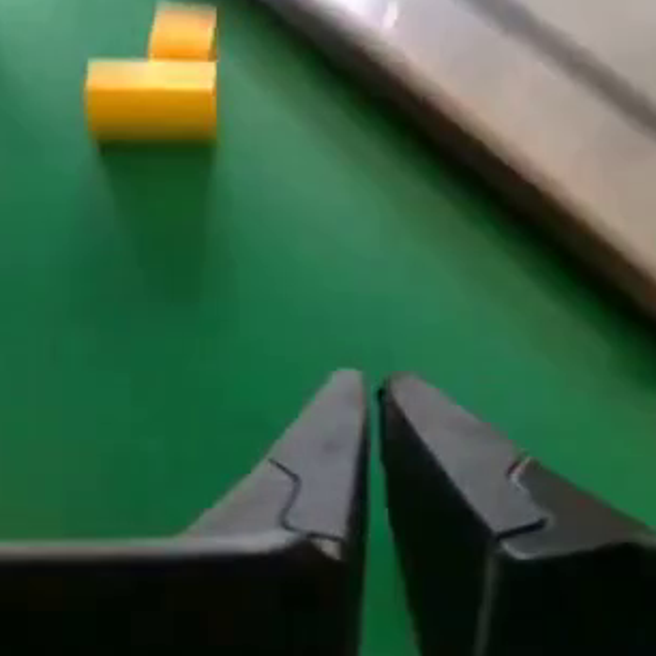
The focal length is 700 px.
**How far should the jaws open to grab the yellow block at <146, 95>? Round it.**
4 cm.

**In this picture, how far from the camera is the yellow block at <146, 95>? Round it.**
32 cm.

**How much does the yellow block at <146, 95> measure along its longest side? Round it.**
6 cm.

